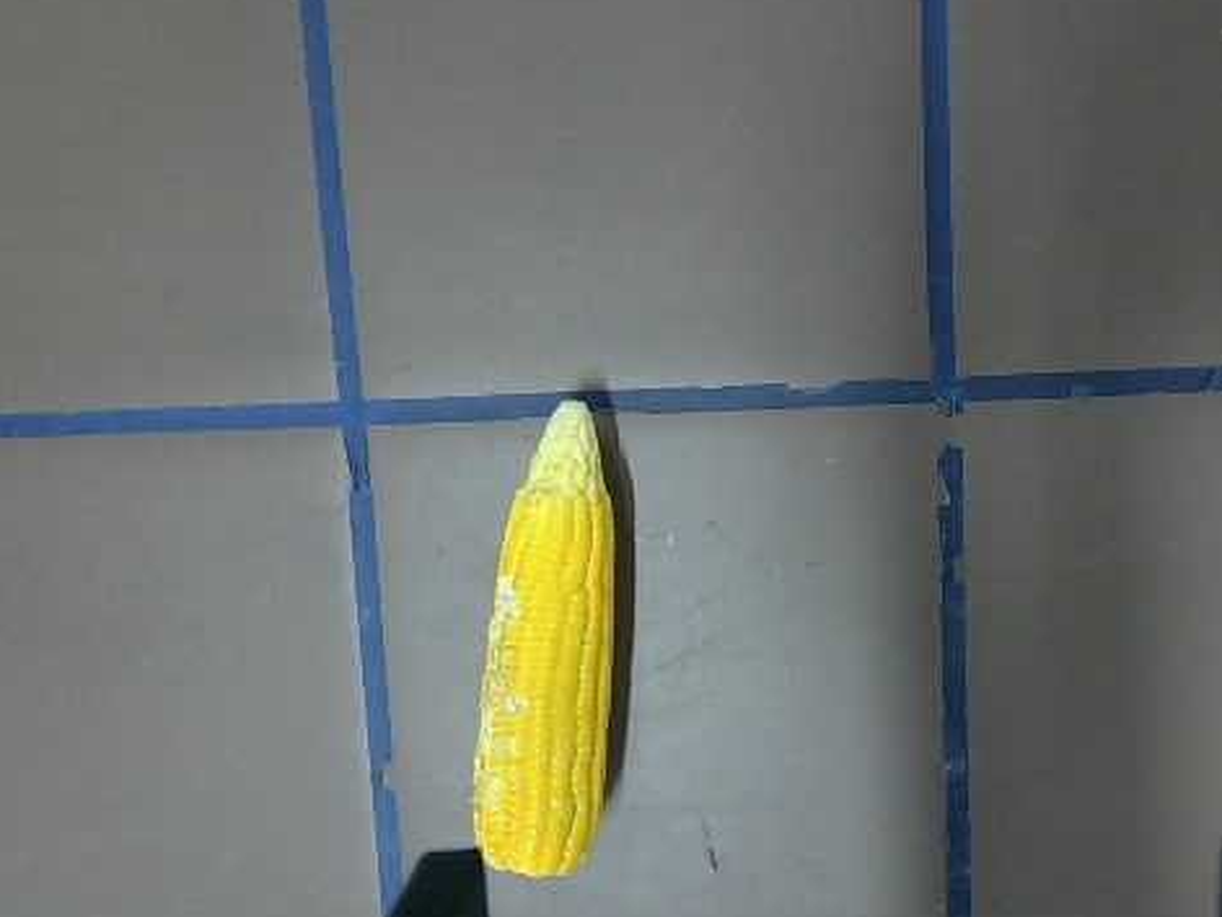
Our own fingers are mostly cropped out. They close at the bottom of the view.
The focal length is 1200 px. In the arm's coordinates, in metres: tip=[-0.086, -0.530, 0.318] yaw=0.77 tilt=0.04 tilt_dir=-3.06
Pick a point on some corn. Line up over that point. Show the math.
Corn: pixel (539, 762)
Where the gripper would land: (815, 516)
Offset right in the image ≈ -0.106 m
Offset up in the image ≈ -0.085 m
Image right, in the arm's axes = (cos(yaw), sin(yaw)) = (cos(0.77), sin(0.77)) = (0.718, 0.696)
Image up, in the arm's axes = (-sin(yaw), cos(yaw)) = (-0.696, 0.718)
Move = offset right × image right + offset up × image up = -0.106 × (0.718, 0.696) + (-0.085) × (-0.696, 0.718) = (-0.017, -0.135) m
Goal = tip + move = (-0.086, -0.530) + (-0.017, -0.135) = (-0.103, -0.665) m
Distance to move = √((-0.017)² + (-0.135)²) = 0.136 m
Already lined up (within 0.02 m)? 0.136 ≥ 0.02, so no
